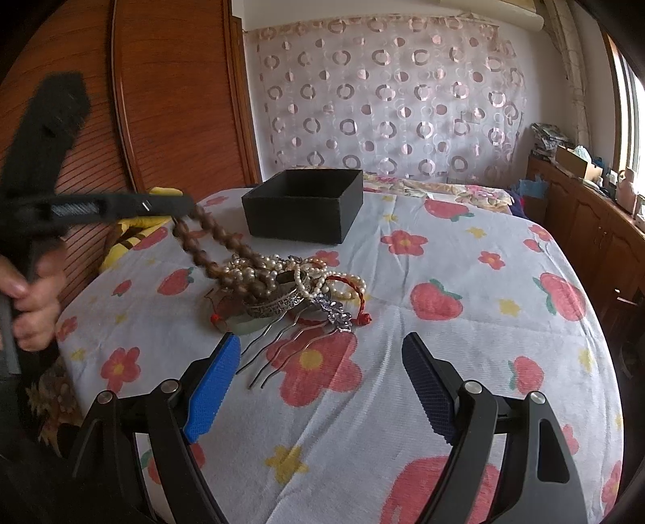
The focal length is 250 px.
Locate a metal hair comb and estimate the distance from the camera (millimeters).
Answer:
[278,351], 171 millimeters

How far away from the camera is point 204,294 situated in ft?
0.771

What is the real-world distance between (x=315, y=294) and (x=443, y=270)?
13.6cm

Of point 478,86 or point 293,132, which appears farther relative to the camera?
point 293,132

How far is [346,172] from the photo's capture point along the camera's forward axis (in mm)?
343

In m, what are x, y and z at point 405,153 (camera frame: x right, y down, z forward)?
(0.690, -0.972, 1.797)

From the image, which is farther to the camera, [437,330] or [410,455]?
[437,330]

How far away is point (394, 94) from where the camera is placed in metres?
1.524

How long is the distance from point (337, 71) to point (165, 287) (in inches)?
82.56

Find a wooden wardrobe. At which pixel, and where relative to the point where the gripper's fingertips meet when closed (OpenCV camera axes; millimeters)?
[161, 101], offset (-637, -716, 531)

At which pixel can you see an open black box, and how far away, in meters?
(306, 206), 0.264 meters

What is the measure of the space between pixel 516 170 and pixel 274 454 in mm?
2330

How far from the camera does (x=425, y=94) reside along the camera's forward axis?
4.700ft

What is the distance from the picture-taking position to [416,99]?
148.8 centimetres

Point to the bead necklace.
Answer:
(210, 246)

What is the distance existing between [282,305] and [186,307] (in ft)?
0.365

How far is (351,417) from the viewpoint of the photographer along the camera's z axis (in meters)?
0.131

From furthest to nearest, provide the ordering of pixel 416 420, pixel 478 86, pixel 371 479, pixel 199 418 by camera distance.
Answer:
pixel 478 86 > pixel 416 420 > pixel 371 479 > pixel 199 418

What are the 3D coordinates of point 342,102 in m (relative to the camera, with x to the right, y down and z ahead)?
(0.170, -1.389, 1.691)

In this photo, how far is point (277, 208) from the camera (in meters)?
0.280

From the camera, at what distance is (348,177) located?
0.345 meters
